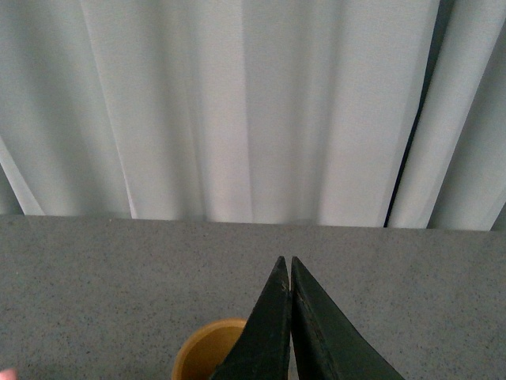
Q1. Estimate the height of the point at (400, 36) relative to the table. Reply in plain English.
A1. Measured up from the table, the point at (400, 36) is at 12.0 inches.

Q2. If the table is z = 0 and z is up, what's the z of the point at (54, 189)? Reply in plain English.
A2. Measured up from the table, the point at (54, 189) is at 2.4 inches.

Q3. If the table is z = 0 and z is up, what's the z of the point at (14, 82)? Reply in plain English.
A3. Measured up from the table, the point at (14, 82) is at 9.6 inches.

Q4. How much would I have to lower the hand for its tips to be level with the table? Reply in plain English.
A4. The tool tip's height over the table is 10.9 inches.

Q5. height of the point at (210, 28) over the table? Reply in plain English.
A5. Relative to the table, the height of the point at (210, 28) is 12.3 inches.

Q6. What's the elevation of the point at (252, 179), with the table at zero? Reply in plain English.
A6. The point at (252, 179) is 3.7 inches above the table.

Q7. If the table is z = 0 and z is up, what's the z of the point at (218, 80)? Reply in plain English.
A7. Relative to the table, the height of the point at (218, 80) is 9.8 inches.

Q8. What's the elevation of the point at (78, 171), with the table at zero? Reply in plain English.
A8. The point at (78, 171) is 3.4 inches above the table.

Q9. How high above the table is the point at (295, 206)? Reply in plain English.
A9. The point at (295, 206) is 1.0 inches above the table.

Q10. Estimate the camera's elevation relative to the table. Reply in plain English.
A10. The lens's height over the table is 13.7 inches.

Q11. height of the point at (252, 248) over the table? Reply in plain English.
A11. Relative to the table, the height of the point at (252, 248) is 0.0 inches.

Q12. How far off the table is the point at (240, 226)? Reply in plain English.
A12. The point at (240, 226) is 0.0 inches above the table.

